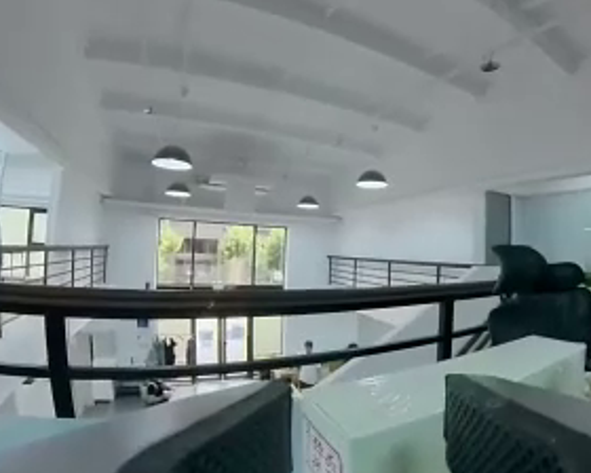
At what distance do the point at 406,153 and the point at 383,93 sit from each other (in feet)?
5.135

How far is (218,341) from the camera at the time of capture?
7.735 meters

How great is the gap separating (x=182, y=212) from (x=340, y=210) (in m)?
3.417

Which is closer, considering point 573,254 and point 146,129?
point 573,254

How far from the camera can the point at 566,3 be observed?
1.937 metres

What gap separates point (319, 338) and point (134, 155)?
5.697 meters

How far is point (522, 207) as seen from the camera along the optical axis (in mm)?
5018

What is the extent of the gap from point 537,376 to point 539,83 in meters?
4.912

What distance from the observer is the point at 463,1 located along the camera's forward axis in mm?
2456

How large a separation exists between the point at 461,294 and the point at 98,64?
5.060m

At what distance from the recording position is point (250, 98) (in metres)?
4.847

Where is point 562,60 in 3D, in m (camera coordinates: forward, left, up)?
(2.629, -3.097, 2.159)

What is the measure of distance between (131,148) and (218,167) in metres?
1.807

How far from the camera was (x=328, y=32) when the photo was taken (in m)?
3.109

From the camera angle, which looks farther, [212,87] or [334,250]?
[334,250]

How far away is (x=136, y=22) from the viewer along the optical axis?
3.234 meters

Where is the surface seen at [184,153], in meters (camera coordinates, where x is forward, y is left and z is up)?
(3.918, 1.398, 1.019)

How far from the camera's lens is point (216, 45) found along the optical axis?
3755 millimetres

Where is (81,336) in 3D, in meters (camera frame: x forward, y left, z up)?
(5.816, 4.257, -1.945)

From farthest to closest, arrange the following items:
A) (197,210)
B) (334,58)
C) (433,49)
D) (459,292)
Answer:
(197,210), (334,58), (433,49), (459,292)

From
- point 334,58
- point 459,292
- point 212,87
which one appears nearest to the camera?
point 459,292

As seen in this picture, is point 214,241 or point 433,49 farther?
point 214,241

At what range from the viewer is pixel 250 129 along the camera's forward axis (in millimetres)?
5489
